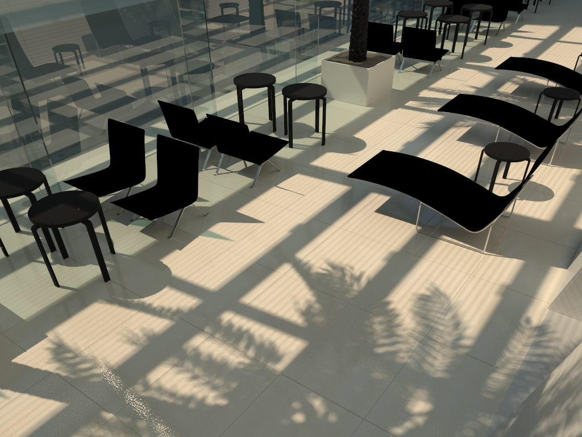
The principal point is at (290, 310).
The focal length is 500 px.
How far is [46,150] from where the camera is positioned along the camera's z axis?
5.79 meters

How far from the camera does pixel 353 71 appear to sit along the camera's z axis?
883cm

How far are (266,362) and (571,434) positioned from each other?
110 inches

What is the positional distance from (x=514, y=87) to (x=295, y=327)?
8010mm

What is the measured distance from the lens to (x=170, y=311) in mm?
4903

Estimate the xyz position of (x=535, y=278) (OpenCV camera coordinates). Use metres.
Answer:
(2.56, -0.34, 5.20)

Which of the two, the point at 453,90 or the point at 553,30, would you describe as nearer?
the point at 453,90

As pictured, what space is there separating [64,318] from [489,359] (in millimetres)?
4004

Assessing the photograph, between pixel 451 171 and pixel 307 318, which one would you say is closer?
pixel 307 318

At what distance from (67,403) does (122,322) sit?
3.27 ft

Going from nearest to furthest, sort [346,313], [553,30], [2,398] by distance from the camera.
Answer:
[2,398]
[346,313]
[553,30]

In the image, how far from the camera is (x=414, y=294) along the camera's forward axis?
16.5ft

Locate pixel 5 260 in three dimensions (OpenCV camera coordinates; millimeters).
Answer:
(-3224, -571, 5606)

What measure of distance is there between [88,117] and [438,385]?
5604 millimetres

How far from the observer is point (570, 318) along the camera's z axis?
15.5ft

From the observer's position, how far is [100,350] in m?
4.51

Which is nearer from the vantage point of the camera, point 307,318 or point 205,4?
point 307,318

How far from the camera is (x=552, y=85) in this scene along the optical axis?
9.76 meters

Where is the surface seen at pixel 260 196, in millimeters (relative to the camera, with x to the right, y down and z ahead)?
(-414, -1533, 6624)

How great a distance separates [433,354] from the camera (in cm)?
441

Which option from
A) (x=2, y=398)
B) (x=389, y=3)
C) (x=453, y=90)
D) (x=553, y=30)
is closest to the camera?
(x=2, y=398)

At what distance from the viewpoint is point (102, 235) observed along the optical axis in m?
5.97

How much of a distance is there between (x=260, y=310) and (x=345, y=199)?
2417mm
